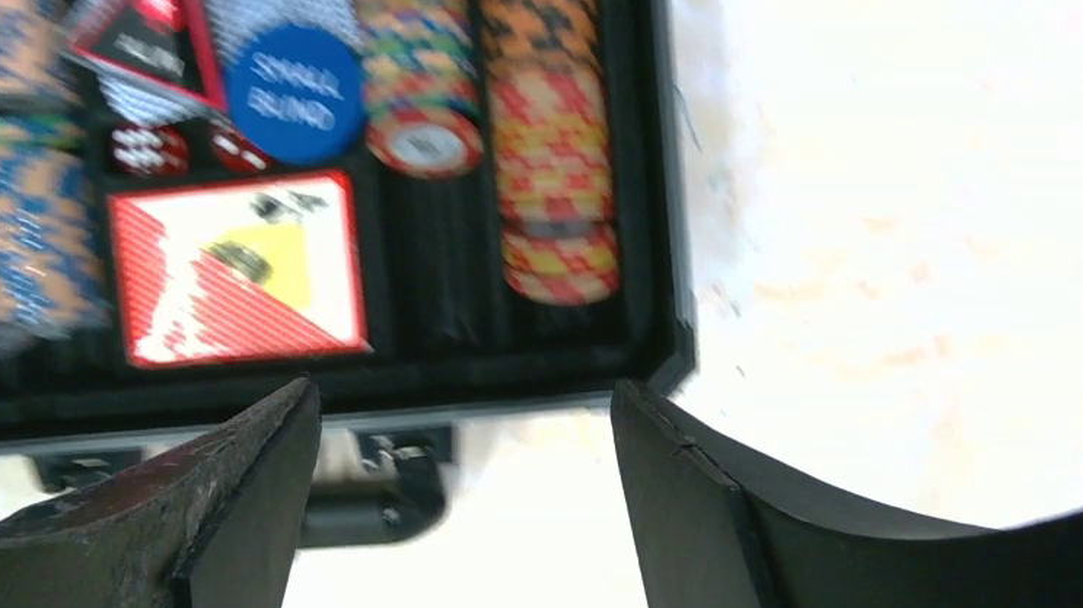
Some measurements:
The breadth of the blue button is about 5 centimetres.
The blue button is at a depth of 22 centimetres.
